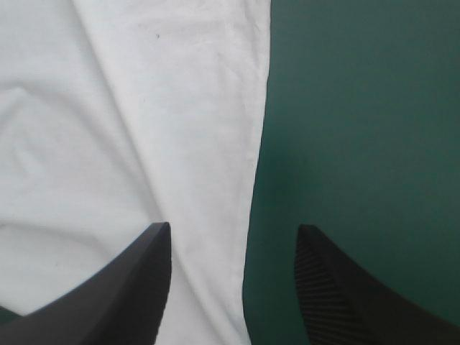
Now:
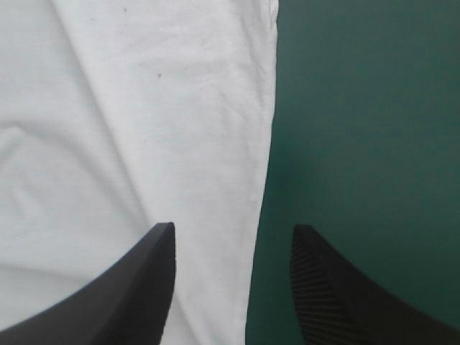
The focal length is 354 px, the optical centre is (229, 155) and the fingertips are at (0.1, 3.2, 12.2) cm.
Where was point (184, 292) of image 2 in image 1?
[183, 247]
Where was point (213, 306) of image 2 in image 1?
[211, 262]
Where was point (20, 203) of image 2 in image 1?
[22, 163]
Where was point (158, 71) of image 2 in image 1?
[157, 31]
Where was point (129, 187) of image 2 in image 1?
[130, 146]
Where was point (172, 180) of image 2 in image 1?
[171, 138]
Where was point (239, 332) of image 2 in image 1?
[237, 289]
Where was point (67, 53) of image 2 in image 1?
[69, 14]
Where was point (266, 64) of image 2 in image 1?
[260, 23]
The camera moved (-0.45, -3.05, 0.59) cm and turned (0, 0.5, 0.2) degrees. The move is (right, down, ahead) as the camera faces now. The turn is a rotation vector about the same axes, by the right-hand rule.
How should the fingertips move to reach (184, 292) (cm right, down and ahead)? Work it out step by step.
Match in image 1: (183, 247)
Lens distortion: small
Corrected for the turn = (183, 247) rotated by (0, -0.5, -0.2) degrees = (180, 247)
Parallax in y = 247 - 292 = -45 px
Pixels from centre = 247 - 155 = 92 px
Depth = (focal length × move down - pixels from centre × move ahead) / parallax = (354 × (-3.05) - 92 × 0.59) / (-45) = (-1079.7 - 54.28) / (-45) = -1133.98 / (-45) = 25.2 cm
Right of the camera = (x - centre x) × depth / focal length = (184 - 229) × 25.2 / 354 = -3.2 cm
Down from the camera = (y - centre y) × depth / focal length = (292 - 155) × 25.2 / 354 = 9.8 cm
Offset = (right, down, depth) - fingertips = (-3.2, 9.8, 25.2) - (0.1, 3.2, 12.2) = (-3.3, 6.6, 13.0) cm
If I closed now, would that point be between the fingertips? no
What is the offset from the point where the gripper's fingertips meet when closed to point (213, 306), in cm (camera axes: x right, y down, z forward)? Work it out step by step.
Match in image 1: (211, 262)
Lens distortion: small
Corrected for the turn = (211, 262) rotated by (0, -0.5, -0.2) degrees = (208, 262)
Parallax in y = 262 - 306 = -44 px
Pixels from centre = 262 - 155 = 107 px
Depth = (focal length × move down - pixels from centre × move ahead) / parallax = (354 × (-3.05) - 107 × 0.59) / (-44) = (-1079.7 - 63.13) / (-44) = -1142.83 / (-44) = 26.0 cm
Right of the camera ≈ -1.2 cm
Down from the camera ≈ 10.9 cm
Offset = (right, down, depth) - fingertips = (-1.2, 10.9, 26.0) - (0.1, 3.2, 12.2) = (-1.3, 7.7, 13.8) cm
If I closed now, would that point be between the fingertips? no
